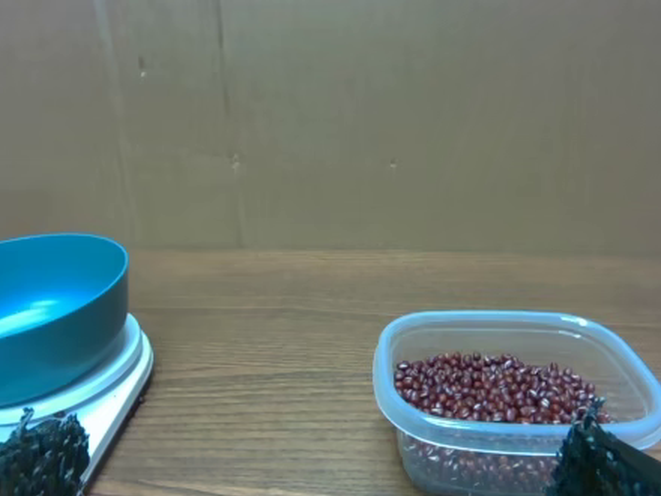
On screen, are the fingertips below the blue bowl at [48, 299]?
Yes.
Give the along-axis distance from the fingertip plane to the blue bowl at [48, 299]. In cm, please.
That'd be 29.8 centimetres.
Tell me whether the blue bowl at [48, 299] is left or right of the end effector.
Looks like left.
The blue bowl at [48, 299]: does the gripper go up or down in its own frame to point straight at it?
It's down.
